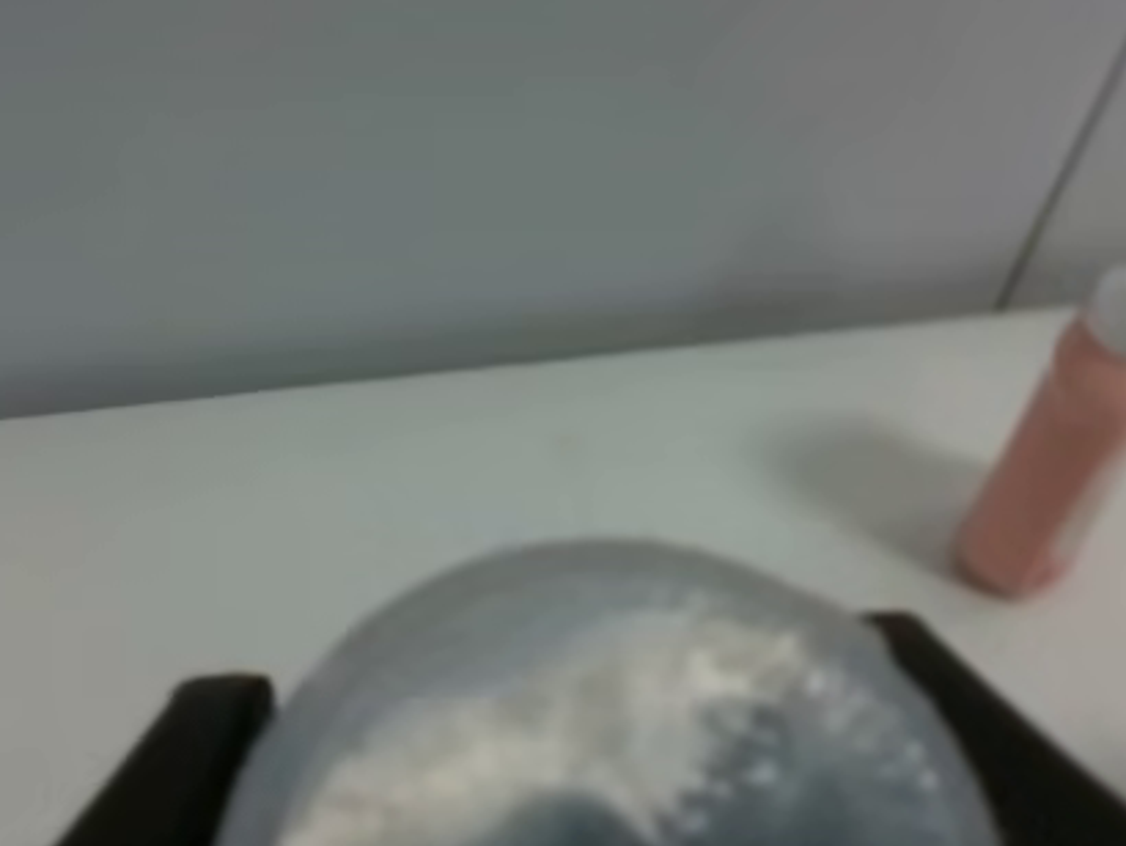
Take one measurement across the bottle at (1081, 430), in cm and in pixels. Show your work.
Actual size ≈ 3.2 cm
Edges: (1031, 400), (1125, 457)
Apparent size = √((1125 − 1031)² + (457 − 400)²) = 110 px
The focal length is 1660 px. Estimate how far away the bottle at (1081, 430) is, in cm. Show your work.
Distance from the camera = focal length × actual size ÷ apparent size = 1660 × 3.2 ÷ 110 = 48.3 cm
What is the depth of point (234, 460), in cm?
51.8
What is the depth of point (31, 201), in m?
0.48
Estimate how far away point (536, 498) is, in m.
0.54
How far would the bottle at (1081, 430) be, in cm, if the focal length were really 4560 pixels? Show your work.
Distance from the camera = focal length × actual size ÷ apparent size = 4560 × 3.2 ÷ 110 = 132.7 cm
